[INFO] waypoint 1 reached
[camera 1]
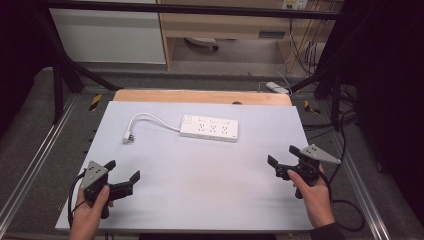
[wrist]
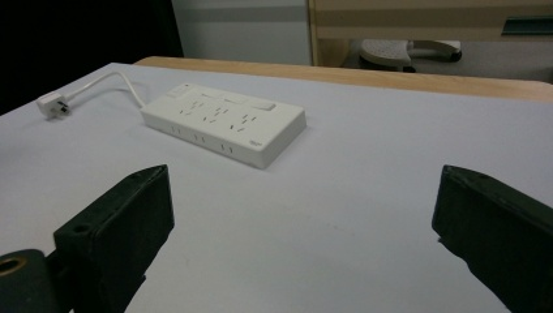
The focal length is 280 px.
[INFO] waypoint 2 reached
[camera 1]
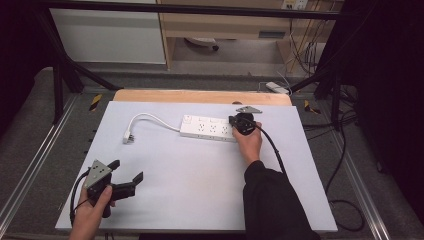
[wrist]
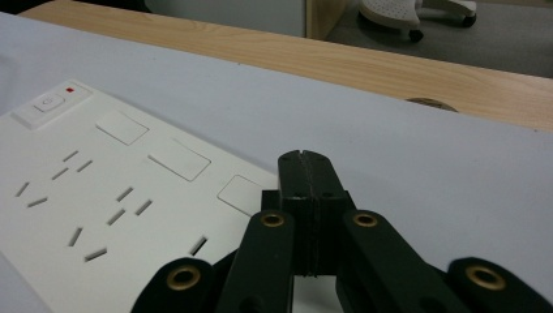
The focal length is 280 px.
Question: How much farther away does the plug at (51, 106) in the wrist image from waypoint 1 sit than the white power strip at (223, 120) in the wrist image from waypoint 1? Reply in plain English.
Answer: By about 5.0 inches.

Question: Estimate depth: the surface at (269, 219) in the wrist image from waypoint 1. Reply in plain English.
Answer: It's roughly 9.3 inches from the lens.

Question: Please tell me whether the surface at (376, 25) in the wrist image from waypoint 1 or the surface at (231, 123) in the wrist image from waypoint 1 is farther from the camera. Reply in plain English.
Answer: the surface at (376, 25) in the wrist image from waypoint 1

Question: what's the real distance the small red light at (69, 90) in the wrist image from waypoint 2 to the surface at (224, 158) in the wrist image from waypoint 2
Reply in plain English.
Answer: Roughly 4.8 inches in a straight line.

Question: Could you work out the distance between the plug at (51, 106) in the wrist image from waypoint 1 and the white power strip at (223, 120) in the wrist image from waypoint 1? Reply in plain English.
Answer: Around 13.0 inches.

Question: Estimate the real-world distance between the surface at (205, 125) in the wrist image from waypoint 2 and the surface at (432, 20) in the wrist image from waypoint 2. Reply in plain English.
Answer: 72.3 inches

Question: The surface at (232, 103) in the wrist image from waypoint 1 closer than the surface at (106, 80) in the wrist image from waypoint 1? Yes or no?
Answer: Yes

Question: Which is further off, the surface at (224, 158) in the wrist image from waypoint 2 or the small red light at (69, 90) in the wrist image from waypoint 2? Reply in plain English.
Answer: It would be the small red light at (69, 90) in the wrist image from waypoint 2.

